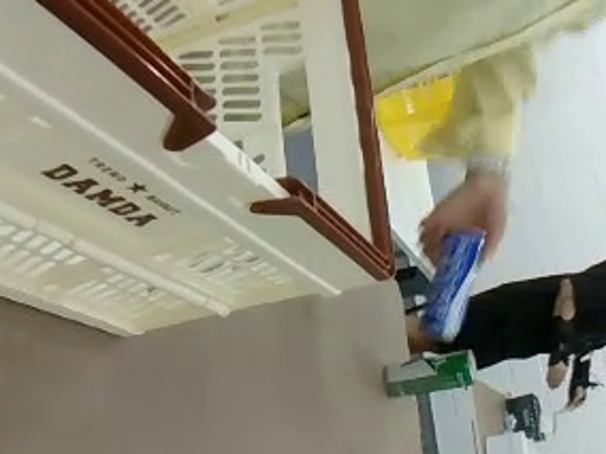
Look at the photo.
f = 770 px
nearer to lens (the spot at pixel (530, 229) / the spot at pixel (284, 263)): The spot at pixel (284, 263).
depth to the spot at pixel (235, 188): 13 inches.
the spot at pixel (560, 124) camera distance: 188 inches.
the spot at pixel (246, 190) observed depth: 14 inches.
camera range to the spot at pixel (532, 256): 183 inches.
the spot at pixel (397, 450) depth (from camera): 43 inches.
